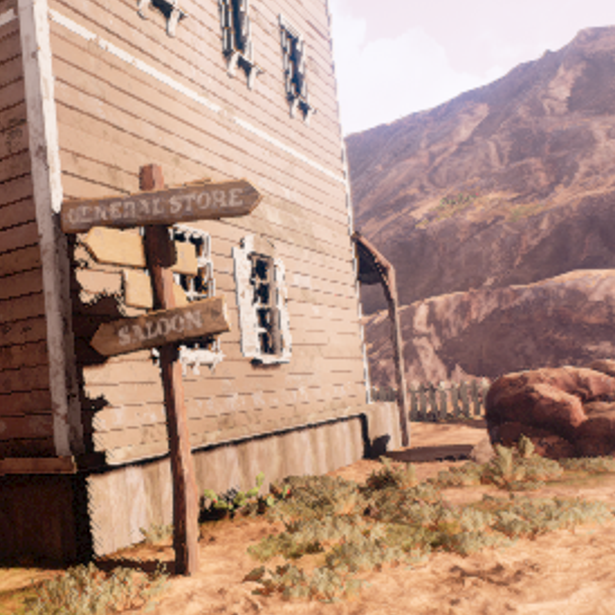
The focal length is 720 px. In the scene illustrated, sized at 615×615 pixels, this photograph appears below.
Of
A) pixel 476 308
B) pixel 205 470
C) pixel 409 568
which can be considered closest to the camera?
pixel 409 568

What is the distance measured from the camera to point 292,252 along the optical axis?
430 inches

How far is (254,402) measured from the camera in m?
9.11

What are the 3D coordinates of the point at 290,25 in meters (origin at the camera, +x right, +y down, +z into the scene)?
(-0.37, -4.41, 11.98)

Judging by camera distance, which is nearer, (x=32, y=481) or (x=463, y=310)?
(x=32, y=481)

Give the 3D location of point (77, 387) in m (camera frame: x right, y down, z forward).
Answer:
(-2.01, 0.70, 5.97)

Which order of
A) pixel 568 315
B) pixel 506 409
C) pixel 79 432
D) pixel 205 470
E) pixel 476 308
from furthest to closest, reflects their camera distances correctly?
pixel 476 308, pixel 568 315, pixel 506 409, pixel 205 470, pixel 79 432

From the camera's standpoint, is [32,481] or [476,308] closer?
[32,481]

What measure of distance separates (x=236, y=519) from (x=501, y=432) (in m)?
5.51

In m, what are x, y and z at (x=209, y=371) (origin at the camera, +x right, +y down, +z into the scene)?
(-1.15, 0.75, 8.18)

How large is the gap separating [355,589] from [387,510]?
2653 mm

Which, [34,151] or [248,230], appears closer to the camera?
[34,151]

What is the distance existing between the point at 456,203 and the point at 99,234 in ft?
104

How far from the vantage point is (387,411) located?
14.1 meters

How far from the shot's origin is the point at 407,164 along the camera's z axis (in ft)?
154

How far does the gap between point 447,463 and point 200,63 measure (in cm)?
687

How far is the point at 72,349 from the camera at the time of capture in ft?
19.7

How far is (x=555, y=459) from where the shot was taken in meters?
11.1

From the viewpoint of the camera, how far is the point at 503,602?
14.5 feet

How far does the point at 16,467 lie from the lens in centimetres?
590

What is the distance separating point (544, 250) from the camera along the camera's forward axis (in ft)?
91.6

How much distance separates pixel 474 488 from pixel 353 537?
3178 millimetres

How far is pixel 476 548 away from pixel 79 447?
3272 millimetres
